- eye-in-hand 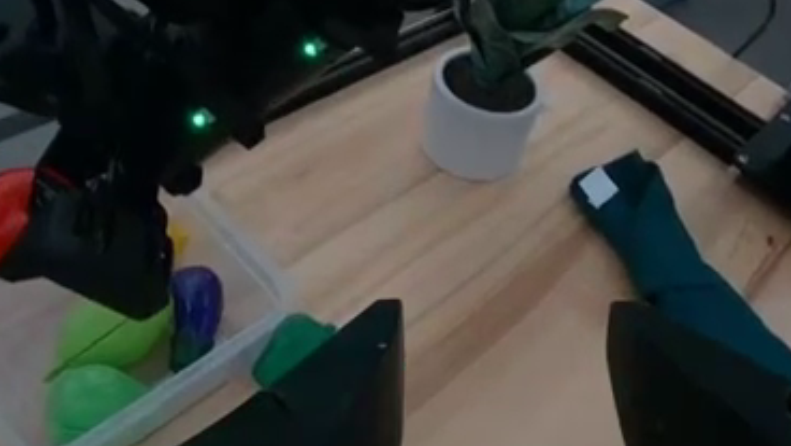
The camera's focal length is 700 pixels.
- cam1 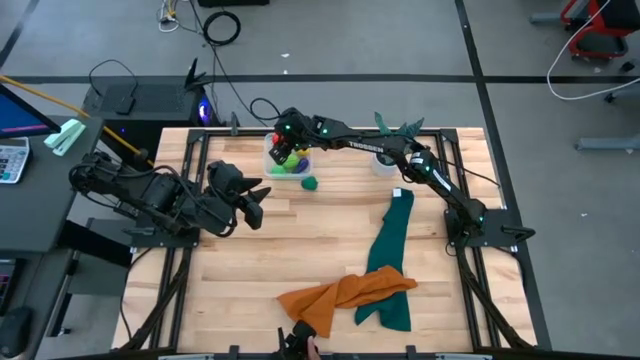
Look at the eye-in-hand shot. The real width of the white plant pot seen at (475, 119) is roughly 90 mm.
